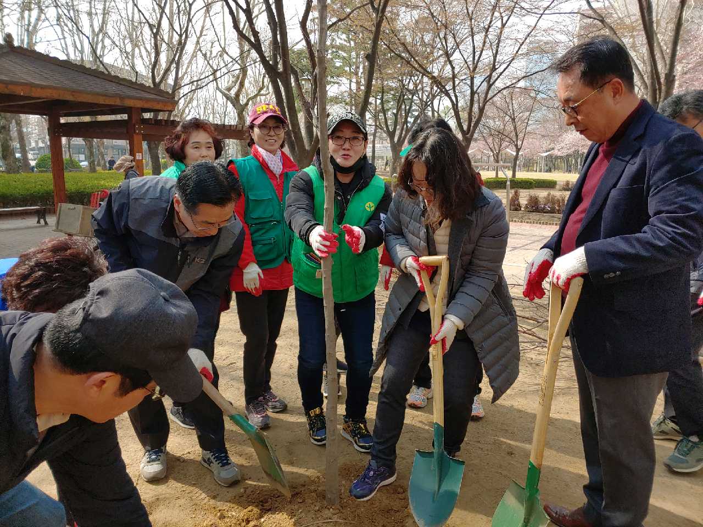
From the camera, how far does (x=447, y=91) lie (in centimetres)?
657

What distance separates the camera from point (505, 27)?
622 centimetres

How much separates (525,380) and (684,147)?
2413mm

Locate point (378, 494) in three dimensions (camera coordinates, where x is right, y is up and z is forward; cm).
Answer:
(13, -110, 233)

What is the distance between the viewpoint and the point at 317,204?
2.56 m

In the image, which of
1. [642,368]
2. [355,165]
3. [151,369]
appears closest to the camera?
[151,369]

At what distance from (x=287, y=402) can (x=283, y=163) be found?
5.17ft

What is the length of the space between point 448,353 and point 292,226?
958mm

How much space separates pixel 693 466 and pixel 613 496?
3.43 feet

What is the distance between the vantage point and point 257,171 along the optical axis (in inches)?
113

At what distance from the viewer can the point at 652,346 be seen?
5.51 ft

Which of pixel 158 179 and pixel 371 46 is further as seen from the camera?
pixel 371 46

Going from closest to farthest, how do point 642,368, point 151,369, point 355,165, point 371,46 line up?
point 151,369, point 642,368, point 355,165, point 371,46

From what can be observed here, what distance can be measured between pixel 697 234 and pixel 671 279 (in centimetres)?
21

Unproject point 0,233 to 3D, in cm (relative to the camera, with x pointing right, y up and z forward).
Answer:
(-769, 66, 1075)

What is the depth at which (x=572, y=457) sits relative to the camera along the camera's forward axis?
271 centimetres

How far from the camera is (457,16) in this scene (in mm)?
7004

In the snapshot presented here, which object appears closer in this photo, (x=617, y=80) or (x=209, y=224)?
(x=617, y=80)

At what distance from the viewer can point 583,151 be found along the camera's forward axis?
32.2m

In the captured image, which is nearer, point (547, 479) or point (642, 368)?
point (642, 368)

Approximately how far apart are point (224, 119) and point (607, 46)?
28422 millimetres

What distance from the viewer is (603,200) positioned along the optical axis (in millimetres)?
1741

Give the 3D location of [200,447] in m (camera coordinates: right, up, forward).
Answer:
(-0.80, -0.98, 2.62)
